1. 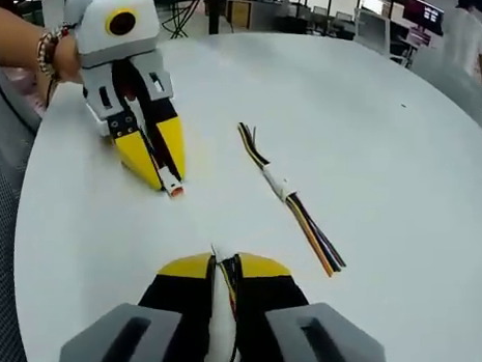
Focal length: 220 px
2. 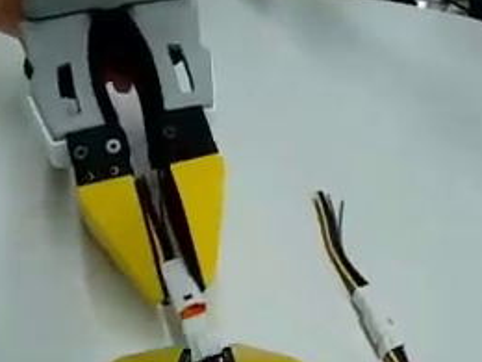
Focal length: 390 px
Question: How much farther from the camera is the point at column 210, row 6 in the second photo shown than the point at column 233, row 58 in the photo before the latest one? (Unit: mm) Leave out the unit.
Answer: 91

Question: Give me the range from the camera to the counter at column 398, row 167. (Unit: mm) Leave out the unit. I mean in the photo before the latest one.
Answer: 207

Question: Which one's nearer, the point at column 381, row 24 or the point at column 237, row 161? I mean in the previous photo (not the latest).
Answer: point at column 237, row 161

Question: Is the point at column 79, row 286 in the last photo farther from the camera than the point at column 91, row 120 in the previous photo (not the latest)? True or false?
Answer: false

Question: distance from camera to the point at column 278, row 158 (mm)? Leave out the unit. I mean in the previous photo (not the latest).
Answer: 197

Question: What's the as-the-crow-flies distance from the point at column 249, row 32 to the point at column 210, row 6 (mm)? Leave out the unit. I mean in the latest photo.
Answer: 99

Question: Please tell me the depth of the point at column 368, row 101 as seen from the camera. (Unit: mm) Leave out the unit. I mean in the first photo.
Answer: 312

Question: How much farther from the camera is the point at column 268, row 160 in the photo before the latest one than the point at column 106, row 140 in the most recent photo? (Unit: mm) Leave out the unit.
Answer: 55

